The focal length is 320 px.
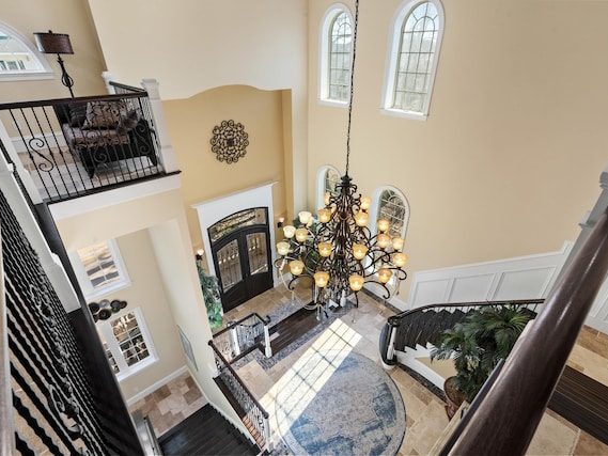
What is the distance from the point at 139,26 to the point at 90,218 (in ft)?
9.28

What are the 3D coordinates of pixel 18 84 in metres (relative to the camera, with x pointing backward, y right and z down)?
(-4.54, -3.95, -1.98)

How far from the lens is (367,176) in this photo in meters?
6.44

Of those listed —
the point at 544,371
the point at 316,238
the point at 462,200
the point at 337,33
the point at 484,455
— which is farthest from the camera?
the point at 337,33

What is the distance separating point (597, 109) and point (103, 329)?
7910mm

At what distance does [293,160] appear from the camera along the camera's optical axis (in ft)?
24.2

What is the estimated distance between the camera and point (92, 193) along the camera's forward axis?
3.57 metres

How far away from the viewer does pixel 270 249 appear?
26.9 ft

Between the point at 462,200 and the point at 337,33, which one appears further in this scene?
the point at 337,33

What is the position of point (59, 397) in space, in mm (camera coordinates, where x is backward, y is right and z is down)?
(-995, -744, 517)

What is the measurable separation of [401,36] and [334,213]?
380cm

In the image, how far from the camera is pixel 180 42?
194 inches

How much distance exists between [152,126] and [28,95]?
2382 millimetres

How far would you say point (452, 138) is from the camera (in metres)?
4.99

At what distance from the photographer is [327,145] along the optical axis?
6975 millimetres

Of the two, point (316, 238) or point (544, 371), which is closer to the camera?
point (544, 371)

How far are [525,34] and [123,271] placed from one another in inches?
272

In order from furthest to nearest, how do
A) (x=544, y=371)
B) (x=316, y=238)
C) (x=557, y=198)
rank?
(x=557, y=198)
(x=316, y=238)
(x=544, y=371)

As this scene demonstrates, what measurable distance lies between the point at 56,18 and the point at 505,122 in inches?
249

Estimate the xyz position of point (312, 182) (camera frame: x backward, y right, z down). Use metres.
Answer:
(-7.68, 0.20, -1.09)

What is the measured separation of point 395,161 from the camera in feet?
19.3

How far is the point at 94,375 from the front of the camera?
1.86m

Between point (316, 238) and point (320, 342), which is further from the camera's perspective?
point (320, 342)
